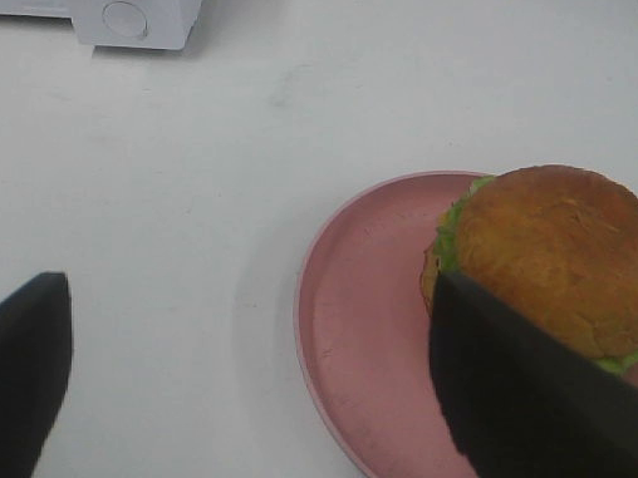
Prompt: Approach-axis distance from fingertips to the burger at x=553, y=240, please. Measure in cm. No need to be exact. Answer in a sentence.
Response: Projected onto the approach axis, the distance from the fingertips to the burger at x=553, y=240 comes to 15 cm.

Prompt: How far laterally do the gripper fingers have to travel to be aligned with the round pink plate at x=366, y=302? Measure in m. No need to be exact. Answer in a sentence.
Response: The horizontal offset in the image from the tool tip to the round pink plate at x=366, y=302 is 0.07 m to the right.

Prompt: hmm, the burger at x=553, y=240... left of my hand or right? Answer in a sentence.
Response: With respect to the fingers, the burger at x=553, y=240 is located on the right.

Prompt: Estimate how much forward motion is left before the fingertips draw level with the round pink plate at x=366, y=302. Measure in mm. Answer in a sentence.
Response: For the fingertips to be even with the round pink plate at x=366, y=302, the arm must advance 222 mm.

